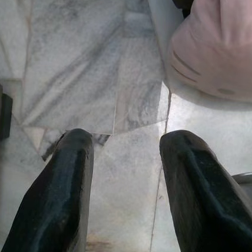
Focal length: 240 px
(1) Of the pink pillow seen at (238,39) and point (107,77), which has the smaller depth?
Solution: Pretty sure it's the pink pillow seen at (238,39).
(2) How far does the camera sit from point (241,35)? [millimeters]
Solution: Roughly 324 mm from the viewpoint.
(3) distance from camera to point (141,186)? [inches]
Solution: About 25.2 in from the camera.
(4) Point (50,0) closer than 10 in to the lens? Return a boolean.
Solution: false
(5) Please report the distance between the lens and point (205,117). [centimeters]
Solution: The camera is 62.4 cm from point (205,117).
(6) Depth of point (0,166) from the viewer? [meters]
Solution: About 0.698 m from the camera.
